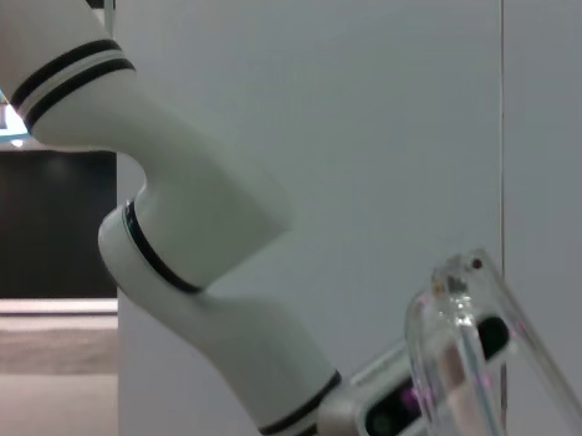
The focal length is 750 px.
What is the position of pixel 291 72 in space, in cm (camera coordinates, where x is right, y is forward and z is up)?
(0.1, 73.5, 14.2)

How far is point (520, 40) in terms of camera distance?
27.49 inches

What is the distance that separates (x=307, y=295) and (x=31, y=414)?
3.828 m

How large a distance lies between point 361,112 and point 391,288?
17.2 centimetres

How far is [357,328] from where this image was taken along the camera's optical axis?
713 millimetres

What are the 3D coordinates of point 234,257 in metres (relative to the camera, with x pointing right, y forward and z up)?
(-0.033, 0.436, -0.023)

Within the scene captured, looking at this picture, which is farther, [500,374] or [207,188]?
[500,374]

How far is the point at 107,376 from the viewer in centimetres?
490.1

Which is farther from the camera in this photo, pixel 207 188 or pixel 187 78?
pixel 187 78

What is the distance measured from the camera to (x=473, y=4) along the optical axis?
2.322ft

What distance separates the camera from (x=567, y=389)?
2.230 feet

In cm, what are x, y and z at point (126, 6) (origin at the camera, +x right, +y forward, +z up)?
(-16.4, 77.0, 21.2)

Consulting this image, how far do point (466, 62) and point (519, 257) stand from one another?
190mm

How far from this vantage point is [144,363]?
2.460 ft

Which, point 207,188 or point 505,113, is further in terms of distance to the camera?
point 505,113

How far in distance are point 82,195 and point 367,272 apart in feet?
15.067

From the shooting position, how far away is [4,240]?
5.459m

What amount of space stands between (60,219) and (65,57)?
16.730 feet

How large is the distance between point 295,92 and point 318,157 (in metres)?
0.068

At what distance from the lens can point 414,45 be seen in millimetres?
715

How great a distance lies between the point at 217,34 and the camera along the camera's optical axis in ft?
2.466

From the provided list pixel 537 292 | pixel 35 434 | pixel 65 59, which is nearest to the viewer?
pixel 65 59

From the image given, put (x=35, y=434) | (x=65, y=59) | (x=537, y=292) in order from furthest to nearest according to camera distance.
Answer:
(x=35, y=434), (x=537, y=292), (x=65, y=59)
